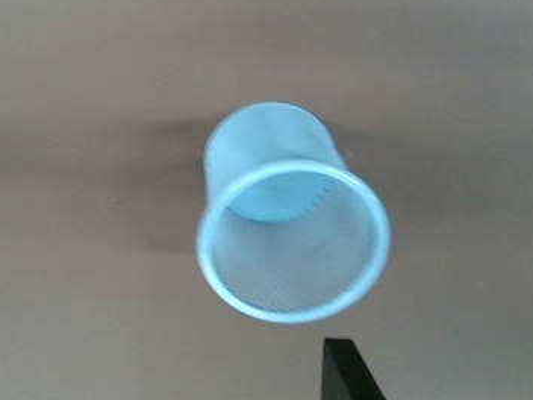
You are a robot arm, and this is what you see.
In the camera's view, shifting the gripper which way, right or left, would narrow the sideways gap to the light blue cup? right
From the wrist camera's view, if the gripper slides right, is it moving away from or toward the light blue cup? toward
